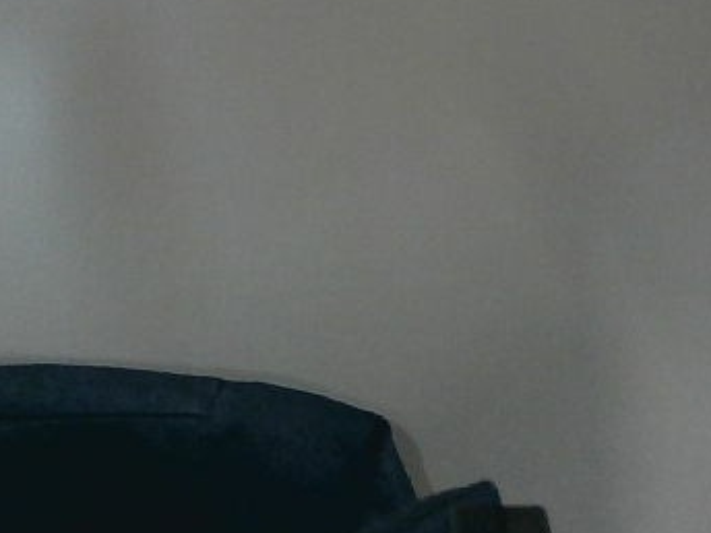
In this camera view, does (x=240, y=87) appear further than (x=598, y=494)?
Yes

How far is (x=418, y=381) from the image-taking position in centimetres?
27.1

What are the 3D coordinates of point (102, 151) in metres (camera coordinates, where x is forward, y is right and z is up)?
(0.310, -0.080, 0.037)

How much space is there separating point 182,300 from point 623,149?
0.14 meters

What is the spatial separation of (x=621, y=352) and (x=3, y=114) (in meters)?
0.21

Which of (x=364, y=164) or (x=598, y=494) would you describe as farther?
(x=364, y=164)

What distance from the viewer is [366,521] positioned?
0.821 ft

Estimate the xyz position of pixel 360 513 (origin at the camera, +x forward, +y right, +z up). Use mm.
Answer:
(251, 2, -64)

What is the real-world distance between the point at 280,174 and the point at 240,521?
104mm

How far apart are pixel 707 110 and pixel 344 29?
11.8 cm

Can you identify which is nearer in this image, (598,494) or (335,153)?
(598,494)

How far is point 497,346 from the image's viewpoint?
0.27m

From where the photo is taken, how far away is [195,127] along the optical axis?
12.07 inches

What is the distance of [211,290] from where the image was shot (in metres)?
0.29

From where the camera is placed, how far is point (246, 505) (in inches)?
10.07

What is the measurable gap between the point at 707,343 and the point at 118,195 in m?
0.18

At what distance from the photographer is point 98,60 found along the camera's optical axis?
0.32 m

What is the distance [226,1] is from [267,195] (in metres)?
0.07

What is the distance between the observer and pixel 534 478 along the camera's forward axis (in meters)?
0.26

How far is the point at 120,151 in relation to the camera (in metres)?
0.31

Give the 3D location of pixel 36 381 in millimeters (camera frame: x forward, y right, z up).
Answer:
(274, -88, -31)
